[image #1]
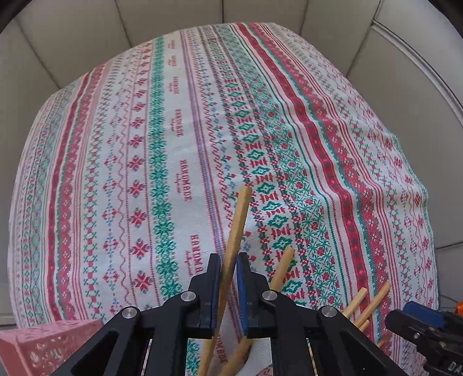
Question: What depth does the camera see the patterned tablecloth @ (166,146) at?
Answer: Estimated at 18.5 centimeters.

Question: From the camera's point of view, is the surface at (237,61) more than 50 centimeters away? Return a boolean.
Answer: False

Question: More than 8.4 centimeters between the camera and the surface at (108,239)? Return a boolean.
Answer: True

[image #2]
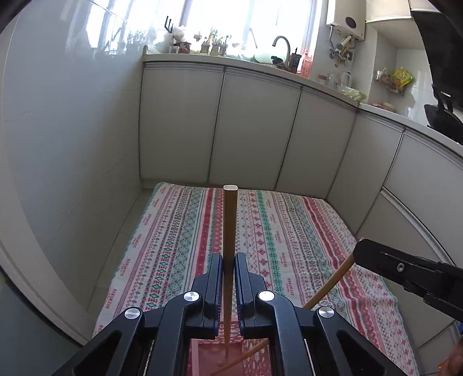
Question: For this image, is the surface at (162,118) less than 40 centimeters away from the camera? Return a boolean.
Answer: False

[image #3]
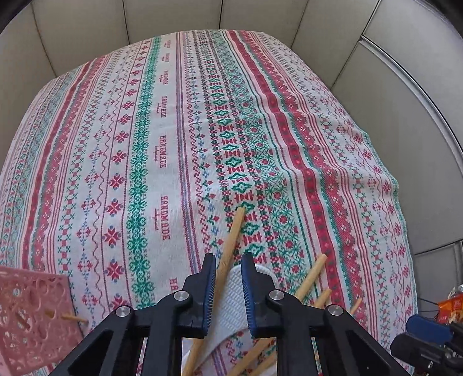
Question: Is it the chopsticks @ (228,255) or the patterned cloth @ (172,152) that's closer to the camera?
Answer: The chopsticks.

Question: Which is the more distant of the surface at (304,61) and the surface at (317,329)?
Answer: I'd go with the surface at (304,61).

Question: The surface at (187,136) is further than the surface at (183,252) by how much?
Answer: Just about 5.5 centimeters.

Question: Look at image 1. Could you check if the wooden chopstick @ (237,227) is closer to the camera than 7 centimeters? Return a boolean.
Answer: False

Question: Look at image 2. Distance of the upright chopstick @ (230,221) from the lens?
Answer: Its depth is about 10.2 centimeters.

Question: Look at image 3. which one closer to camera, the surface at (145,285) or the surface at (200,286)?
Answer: The surface at (200,286) is nearer the lens.

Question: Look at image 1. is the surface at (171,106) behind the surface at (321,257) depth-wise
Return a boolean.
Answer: True

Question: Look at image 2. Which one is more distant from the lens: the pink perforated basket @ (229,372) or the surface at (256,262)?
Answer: The surface at (256,262), I'd say.

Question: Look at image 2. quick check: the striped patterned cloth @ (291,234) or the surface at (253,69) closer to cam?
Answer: The striped patterned cloth @ (291,234), by the look of it.

